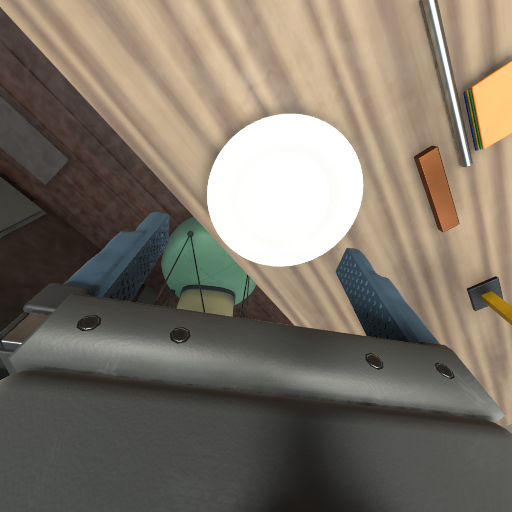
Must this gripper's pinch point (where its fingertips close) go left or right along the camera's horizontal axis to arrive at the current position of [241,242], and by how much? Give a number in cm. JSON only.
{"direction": "left", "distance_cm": 2.9}

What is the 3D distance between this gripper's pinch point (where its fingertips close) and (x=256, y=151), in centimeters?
25.9

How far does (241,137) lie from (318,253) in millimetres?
245

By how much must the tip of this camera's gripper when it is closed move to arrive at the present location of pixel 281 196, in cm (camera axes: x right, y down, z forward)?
(4.2, -9.5, 25.8)

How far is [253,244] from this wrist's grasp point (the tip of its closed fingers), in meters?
0.296

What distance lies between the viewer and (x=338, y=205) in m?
0.410

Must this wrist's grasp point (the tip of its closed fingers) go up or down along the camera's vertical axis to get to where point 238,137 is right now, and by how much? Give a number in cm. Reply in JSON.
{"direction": "up", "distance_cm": 16.6}

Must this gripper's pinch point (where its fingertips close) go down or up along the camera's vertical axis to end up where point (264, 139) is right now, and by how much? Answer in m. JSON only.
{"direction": "up", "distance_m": 0.165}

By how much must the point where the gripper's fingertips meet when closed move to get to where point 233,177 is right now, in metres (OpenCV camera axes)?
(-0.038, -0.118, 0.230)

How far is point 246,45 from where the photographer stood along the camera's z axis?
30.8cm

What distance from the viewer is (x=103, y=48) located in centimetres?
30.8

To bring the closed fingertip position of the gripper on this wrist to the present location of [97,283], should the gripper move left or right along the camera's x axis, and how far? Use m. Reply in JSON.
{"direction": "left", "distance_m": 0.056}

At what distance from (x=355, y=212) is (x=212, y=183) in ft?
0.812

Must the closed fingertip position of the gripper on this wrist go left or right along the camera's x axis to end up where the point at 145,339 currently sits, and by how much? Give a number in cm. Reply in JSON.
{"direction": "left", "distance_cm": 2.7}

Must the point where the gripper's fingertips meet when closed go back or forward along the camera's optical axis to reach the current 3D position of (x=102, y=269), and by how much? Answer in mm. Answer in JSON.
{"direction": "back", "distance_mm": 64}

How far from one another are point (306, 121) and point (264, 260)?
0.795 ft

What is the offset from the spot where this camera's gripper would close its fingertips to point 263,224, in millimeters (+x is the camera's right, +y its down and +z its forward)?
(12, -50, 285)

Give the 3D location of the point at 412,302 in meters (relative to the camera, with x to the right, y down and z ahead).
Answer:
(0.362, 0.108, 0.554)

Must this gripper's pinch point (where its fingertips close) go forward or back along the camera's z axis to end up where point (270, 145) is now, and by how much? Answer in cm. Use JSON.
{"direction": "forward", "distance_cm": 20.6}

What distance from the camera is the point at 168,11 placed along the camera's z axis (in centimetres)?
29.1
